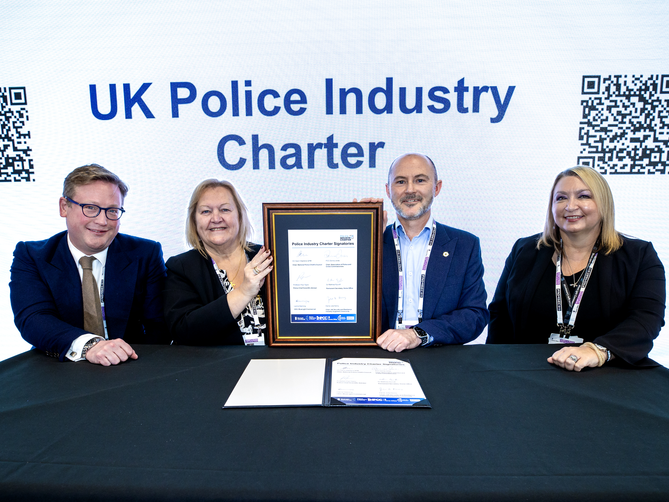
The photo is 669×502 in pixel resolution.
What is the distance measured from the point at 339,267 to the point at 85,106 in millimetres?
2908

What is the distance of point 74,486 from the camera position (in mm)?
950

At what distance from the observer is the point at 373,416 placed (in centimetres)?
122

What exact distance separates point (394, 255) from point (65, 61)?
3.13 metres

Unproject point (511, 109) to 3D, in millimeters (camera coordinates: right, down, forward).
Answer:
(1414, -1132, 3305)

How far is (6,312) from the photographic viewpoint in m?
3.55

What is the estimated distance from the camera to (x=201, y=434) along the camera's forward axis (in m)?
1.13

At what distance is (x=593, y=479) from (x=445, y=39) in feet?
10.5

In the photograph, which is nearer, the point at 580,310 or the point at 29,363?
the point at 29,363

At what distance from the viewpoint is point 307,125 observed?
134 inches

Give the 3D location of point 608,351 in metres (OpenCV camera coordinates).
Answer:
(1.07, 0.39, 1.62)

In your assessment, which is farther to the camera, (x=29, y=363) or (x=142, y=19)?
(x=142, y=19)

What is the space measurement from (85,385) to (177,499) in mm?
752

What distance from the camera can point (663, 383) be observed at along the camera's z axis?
1471mm

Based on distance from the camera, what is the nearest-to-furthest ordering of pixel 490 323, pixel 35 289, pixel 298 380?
pixel 298 380, pixel 35 289, pixel 490 323

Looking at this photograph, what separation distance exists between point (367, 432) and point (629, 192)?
3330 mm

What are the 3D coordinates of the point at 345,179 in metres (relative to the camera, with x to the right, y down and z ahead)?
(0.09, -0.60, 3.45)

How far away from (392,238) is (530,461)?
1.58m

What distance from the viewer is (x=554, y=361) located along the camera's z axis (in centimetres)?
160

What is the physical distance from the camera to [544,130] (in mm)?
3332

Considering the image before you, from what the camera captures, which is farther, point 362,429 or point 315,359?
point 315,359

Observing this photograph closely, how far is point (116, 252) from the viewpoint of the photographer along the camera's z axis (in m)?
2.28

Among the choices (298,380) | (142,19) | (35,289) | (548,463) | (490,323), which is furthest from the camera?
(142,19)
